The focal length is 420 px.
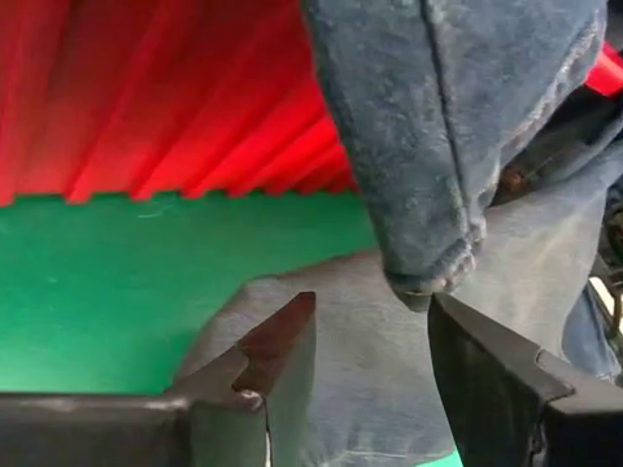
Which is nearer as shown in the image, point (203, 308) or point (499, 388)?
point (499, 388)

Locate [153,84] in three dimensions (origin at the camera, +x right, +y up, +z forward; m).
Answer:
(-0.060, 0.057, 0.162)

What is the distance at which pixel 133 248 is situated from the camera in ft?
0.760

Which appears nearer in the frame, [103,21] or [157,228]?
[103,21]

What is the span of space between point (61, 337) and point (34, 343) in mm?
11

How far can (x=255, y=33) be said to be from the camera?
154 mm

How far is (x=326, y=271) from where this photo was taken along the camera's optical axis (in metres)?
0.203

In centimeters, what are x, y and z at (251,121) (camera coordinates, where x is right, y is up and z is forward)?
(-2.9, 5.5, 20.8)

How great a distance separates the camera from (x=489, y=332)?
0.256 ft

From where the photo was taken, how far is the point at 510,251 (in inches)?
9.56

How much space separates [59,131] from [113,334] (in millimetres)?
98

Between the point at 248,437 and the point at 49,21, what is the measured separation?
130mm

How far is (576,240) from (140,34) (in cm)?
27.6

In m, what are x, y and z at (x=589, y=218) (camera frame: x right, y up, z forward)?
(0.182, 0.010, 0.268)

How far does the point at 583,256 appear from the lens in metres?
0.283

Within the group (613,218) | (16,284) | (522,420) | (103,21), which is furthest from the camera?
(613,218)

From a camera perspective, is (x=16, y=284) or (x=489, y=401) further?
(x=16, y=284)

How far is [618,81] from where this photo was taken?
223mm

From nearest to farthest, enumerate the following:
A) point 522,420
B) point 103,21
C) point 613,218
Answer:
point 522,420, point 103,21, point 613,218

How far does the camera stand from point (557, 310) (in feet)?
0.955

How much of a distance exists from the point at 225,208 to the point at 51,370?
0.136m

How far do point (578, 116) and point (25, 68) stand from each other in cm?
27.7

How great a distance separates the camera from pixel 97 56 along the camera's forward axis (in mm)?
141
